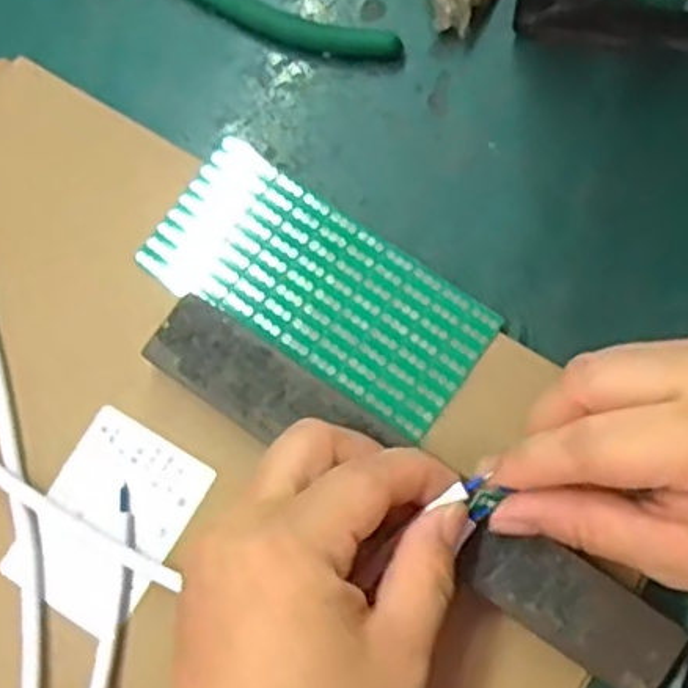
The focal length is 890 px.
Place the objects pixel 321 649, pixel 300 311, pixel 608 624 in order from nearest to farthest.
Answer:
pixel 321 649
pixel 608 624
pixel 300 311

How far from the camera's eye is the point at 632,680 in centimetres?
28.5

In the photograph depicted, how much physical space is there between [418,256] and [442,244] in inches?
0.41

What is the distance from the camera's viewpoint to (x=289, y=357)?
1.056 ft

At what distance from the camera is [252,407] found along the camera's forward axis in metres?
0.31

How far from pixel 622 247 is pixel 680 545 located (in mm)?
125

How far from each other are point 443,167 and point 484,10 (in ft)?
0.22

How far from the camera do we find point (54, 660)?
1.029 feet

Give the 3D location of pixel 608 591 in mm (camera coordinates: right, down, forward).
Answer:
(87, 81, 293)

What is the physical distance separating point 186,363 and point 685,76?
0.22 meters

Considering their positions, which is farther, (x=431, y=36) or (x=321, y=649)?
(x=431, y=36)

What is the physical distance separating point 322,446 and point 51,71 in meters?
0.20

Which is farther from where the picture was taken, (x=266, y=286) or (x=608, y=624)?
(x=266, y=286)

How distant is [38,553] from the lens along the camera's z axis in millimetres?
317

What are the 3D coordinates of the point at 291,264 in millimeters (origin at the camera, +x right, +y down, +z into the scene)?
(-20, -30, 337)

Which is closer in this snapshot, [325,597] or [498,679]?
[325,597]

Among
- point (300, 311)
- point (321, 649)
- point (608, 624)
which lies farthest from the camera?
point (300, 311)

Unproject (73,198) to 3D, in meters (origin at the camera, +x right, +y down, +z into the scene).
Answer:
(-0.105, -0.057, 0.349)

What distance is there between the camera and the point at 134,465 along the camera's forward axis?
32.5 centimetres

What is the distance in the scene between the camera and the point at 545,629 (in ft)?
0.96

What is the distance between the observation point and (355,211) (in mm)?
349

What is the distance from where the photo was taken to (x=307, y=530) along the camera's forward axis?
0.798 feet

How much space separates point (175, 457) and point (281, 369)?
0.172ft
